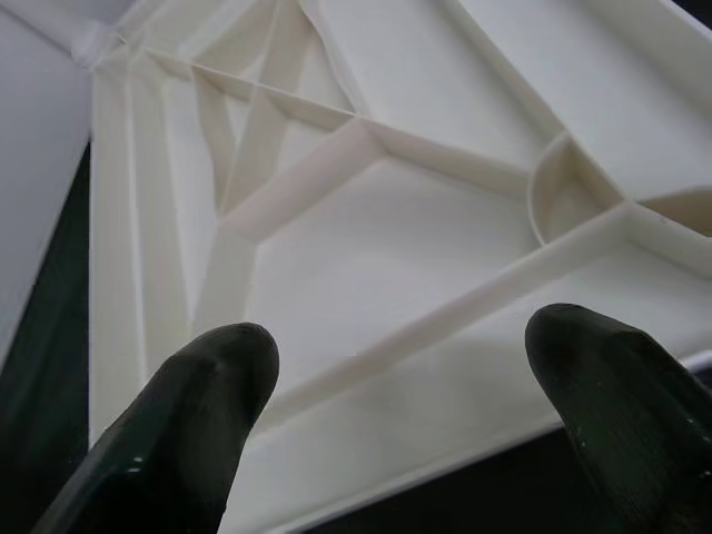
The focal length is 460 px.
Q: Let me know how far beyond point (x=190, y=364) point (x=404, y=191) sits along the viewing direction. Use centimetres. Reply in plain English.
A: Estimated 10.7 centimetres.
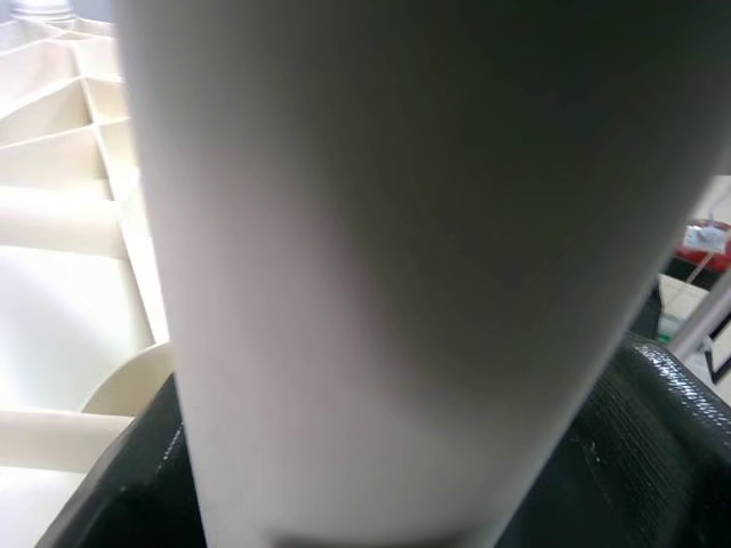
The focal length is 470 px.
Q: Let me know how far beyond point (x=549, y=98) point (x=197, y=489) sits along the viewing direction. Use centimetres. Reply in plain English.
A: Estimated 2.3 centimetres.
